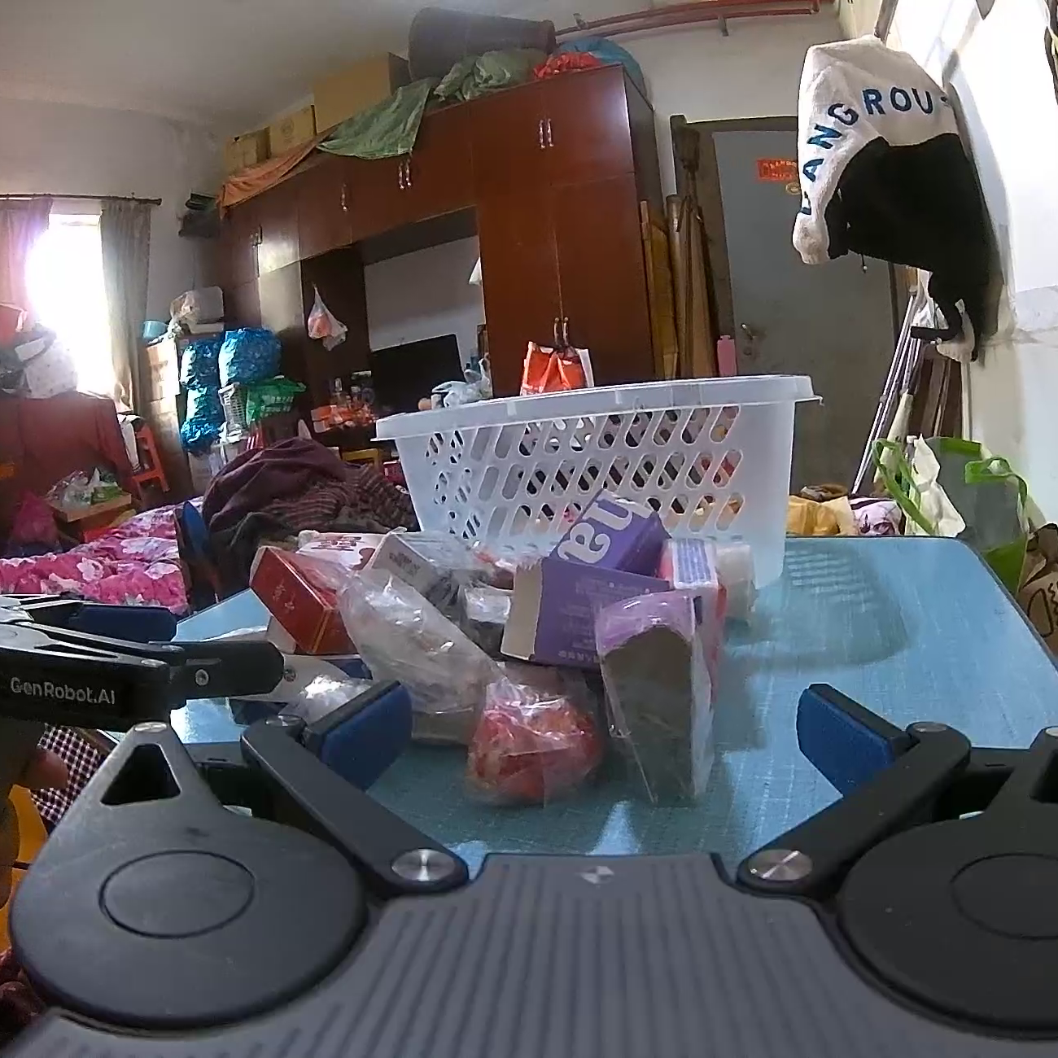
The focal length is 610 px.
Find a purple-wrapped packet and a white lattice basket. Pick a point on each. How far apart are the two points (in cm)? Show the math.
Purple-wrapped packet: at (662, 699), depth ≈ 17.7 cm
White lattice basket: at (605, 459), depth ≈ 35.4 cm
Difference in the image plane ≈ 9.7 cm
Depth difference = 35.4 - 17.7 = 17.7 cm
Total distance = √(difference in the image plane² + depth difference²) = √(9.7² + 17.7²) = 20.2 cm
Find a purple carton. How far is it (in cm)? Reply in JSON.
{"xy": [622, 534], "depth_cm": 29.4}
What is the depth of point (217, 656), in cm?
17.1
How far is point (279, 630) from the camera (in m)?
0.260
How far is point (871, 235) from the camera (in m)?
1.148
